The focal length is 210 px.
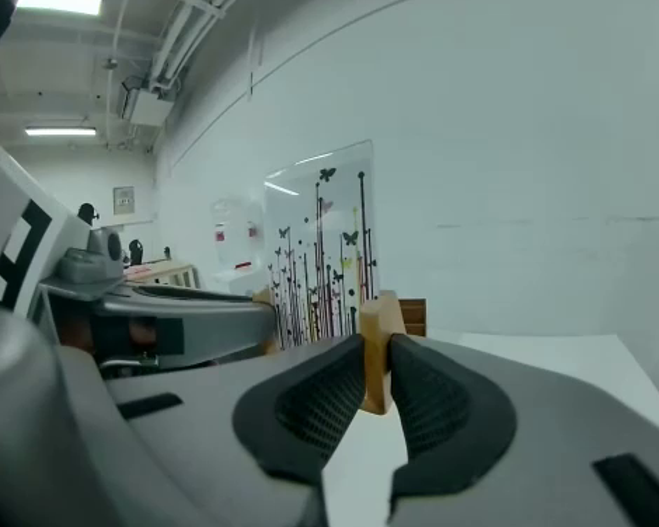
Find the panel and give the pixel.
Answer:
(320, 243)

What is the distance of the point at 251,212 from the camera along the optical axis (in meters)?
1.374

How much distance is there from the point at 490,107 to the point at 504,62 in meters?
0.191

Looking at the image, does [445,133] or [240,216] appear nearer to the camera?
[445,133]

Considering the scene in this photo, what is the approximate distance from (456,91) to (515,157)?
0.323 meters

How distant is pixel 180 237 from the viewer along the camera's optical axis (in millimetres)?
2930

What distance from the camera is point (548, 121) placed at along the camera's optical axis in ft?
1.122

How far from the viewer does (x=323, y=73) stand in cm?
83.8

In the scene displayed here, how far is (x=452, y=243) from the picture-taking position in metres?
0.674

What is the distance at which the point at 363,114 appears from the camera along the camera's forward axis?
762 millimetres

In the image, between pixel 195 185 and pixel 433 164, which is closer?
pixel 433 164

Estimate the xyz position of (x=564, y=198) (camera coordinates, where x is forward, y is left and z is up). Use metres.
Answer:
(0.386, -0.719, 0.176)

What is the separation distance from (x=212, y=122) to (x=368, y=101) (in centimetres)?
175.3

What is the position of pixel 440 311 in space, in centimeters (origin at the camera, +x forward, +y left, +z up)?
(76.2, -42.7, -20.4)

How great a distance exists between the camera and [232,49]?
1.383 metres

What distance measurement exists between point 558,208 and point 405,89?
0.719m

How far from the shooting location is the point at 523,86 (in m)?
0.351

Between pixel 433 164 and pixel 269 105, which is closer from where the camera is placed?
pixel 433 164
